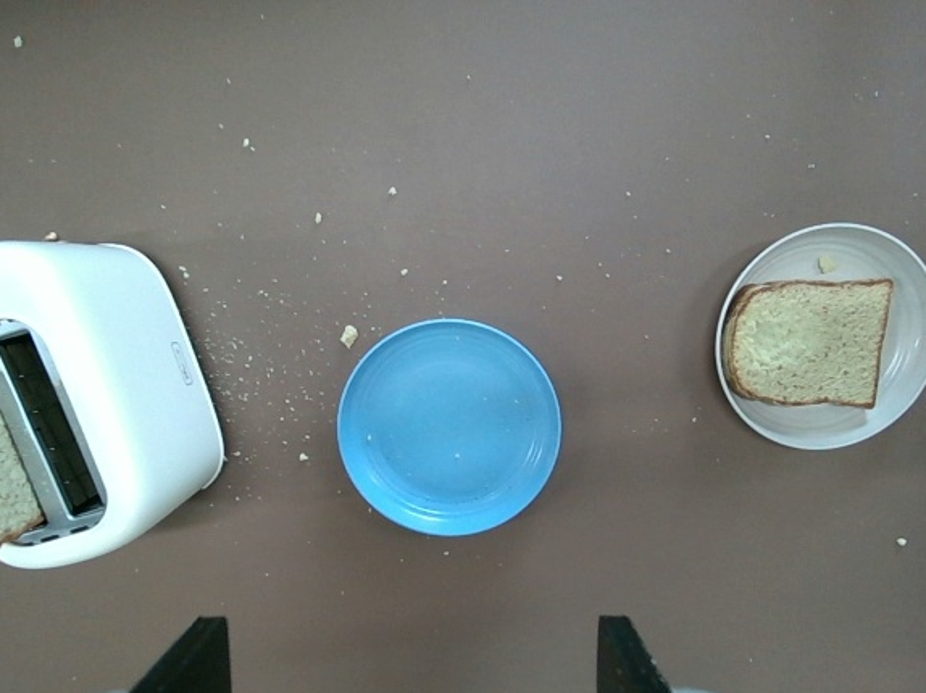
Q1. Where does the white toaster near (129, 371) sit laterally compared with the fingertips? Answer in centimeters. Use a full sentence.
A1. The lateral move that lines the hand up with the white toaster near (129, 371) is 22.1cm left.

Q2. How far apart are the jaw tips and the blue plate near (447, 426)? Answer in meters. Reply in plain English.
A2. Straight-line range from the fingertips to the blue plate near (447, 426): 0.408m.

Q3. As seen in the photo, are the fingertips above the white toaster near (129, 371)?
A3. No.

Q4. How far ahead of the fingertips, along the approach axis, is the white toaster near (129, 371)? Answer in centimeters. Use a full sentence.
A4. Ignoring sideways offset, the white toaster near (129, 371) is ahead of the fingertips along the gripper's axis by 28.2cm.

